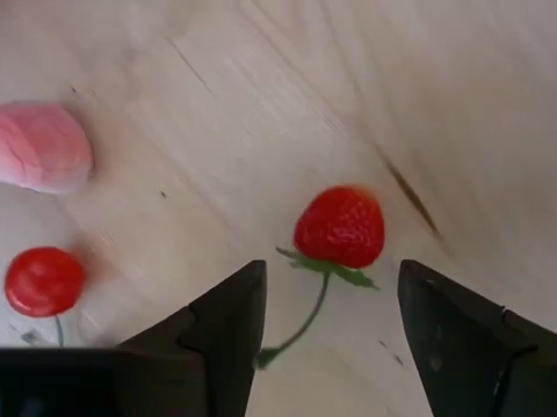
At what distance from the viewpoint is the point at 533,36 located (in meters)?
0.09

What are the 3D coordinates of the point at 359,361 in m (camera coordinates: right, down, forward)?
(0.027, 0.050, 0.121)

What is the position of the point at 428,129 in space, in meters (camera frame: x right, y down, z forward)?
(0.041, -0.022, 0.100)

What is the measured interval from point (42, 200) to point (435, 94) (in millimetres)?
144

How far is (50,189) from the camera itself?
0.13 meters

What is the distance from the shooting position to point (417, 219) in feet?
0.35

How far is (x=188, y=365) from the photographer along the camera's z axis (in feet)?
0.16

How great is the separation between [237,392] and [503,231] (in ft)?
0.26

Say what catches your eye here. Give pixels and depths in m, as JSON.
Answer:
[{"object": "small red strawberry", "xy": [341, 226], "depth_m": 0.098}, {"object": "red cherry", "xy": [43, 279], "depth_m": 0.135}]

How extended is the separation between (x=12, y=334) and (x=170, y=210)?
104 mm

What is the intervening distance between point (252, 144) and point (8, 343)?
5.83 inches

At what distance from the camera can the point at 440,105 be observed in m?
0.10

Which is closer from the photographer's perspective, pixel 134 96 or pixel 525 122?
pixel 525 122

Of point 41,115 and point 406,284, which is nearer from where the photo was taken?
point 406,284

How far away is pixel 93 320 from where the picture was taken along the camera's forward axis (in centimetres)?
15.3

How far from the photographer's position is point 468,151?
0.322 ft

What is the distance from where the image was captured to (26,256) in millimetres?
136
